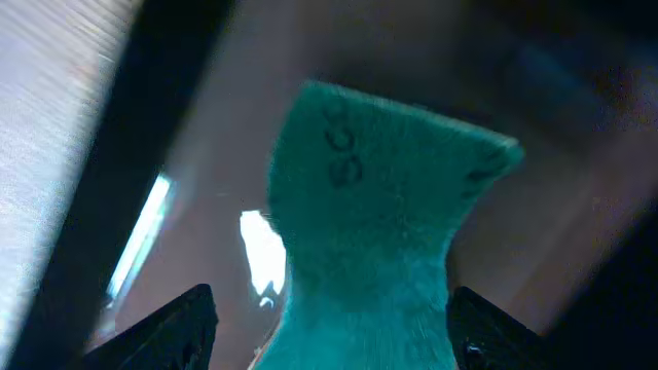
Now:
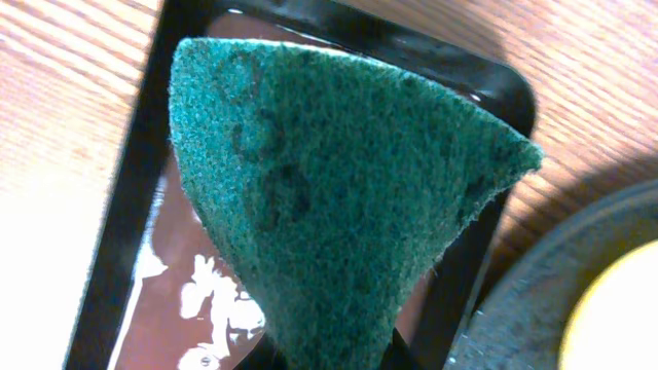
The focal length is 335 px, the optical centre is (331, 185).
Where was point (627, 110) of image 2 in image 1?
out of view
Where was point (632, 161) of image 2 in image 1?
out of view
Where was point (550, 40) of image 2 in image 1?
out of view
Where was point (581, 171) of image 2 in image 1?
out of view
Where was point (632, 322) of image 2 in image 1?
out of view
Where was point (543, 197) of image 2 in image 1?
out of view
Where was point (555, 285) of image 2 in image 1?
out of view
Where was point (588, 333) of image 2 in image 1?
out of view
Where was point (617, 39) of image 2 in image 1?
out of view
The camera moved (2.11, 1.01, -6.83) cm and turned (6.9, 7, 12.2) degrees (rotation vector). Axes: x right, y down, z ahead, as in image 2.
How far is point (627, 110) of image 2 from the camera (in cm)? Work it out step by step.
Match in image 1: out of view, so can't triangulate
Estimated depth ≈ 21.5 cm
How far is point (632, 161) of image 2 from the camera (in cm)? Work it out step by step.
Match in image 1: out of view, so can't triangulate
Estimated depth ≈ 21.9 cm
